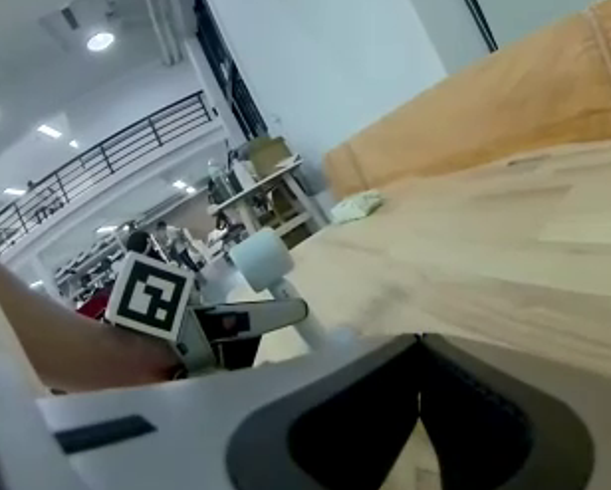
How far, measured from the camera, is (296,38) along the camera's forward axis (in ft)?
4.62

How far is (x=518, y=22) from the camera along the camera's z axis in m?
0.57

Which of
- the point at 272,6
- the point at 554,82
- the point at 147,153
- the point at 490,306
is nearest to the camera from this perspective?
the point at 490,306

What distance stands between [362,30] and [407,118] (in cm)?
37.9

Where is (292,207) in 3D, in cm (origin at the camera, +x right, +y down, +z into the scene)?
(-11.6, -32.2, 269.1)

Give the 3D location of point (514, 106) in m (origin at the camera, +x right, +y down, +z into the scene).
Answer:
(0.465, -0.320, 0.524)

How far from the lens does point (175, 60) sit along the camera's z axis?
599.1cm

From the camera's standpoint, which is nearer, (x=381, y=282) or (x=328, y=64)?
(x=381, y=282)

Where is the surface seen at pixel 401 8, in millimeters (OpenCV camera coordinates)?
(233, -699, 696)

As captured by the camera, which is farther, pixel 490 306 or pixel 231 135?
pixel 231 135

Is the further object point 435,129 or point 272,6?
point 272,6

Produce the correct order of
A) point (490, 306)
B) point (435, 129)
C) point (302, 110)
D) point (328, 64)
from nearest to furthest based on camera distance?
point (490, 306), point (435, 129), point (328, 64), point (302, 110)

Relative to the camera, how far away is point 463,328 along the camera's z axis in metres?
0.27

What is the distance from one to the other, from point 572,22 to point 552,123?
0.23m

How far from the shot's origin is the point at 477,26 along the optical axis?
0.70m

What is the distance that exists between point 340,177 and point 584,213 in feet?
5.00

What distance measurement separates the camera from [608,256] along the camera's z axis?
0.19m

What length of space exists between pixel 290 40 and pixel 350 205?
1137 mm

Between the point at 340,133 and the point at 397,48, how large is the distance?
755 mm

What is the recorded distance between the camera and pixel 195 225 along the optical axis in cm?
609.1

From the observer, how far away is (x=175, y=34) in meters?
5.41

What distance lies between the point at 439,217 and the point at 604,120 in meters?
0.41

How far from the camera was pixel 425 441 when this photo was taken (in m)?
0.20
